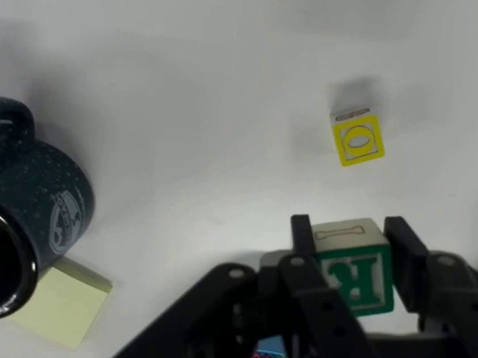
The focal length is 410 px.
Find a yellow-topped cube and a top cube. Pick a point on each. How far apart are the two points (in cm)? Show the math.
Yellow-topped cube: pixel (358, 141), depth ≈ 27.8 cm
Top cube: pixel (357, 279), depth ≈ 15.8 cm
Difference across the image ≈ 7.1 cm
Depth difference = 27.8 - 15.8 = 12.0 cm
Straight-line distance = sqrt(difference across the image^2 + depth difference^2) = sqrt(7.1^2 + 12.0^2) = 13.9 cm
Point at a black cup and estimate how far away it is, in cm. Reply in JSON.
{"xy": [61, 191], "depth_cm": 30.3}
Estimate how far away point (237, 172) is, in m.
0.324
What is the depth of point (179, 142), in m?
0.317
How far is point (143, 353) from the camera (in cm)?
8.9
